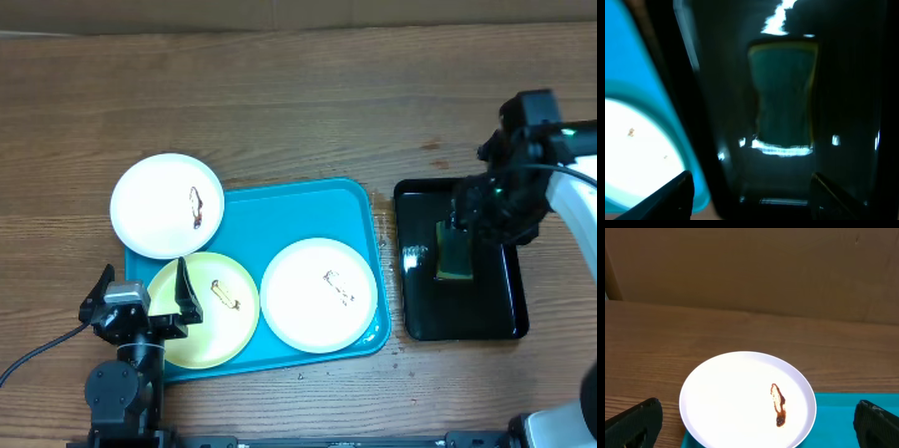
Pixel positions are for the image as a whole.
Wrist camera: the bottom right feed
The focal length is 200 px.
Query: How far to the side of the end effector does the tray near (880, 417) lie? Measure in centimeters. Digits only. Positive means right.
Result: 4.8
